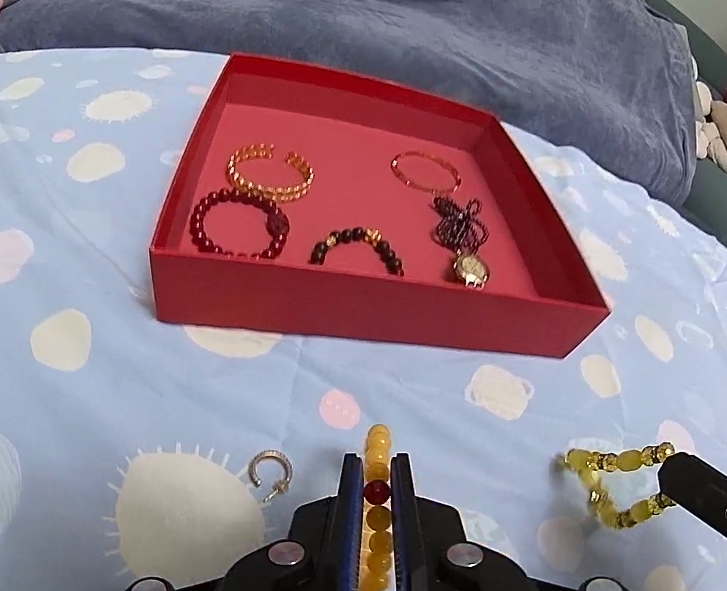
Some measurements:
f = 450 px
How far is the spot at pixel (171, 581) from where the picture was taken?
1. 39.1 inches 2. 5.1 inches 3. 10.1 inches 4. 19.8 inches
2
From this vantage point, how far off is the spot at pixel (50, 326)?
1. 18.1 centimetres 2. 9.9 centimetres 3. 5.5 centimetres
1
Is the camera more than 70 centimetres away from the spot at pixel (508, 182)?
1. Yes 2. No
2
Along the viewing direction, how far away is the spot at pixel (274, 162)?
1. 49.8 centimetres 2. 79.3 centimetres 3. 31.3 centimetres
3
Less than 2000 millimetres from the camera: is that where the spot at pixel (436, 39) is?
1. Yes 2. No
1
